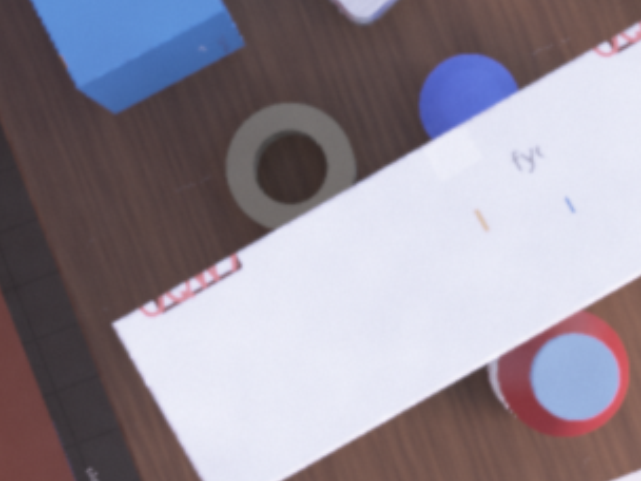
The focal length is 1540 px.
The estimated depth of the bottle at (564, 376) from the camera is 53.0 cm.
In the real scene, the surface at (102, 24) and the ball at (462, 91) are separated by 14.7 cm, point to point.
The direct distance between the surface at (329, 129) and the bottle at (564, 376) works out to 18.4 cm.
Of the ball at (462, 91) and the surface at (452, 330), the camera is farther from the ball at (462, 91).
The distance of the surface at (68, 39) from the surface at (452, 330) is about 29.2 cm.
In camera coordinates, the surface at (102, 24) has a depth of 61.4 cm.
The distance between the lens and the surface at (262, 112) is 66.8 cm.
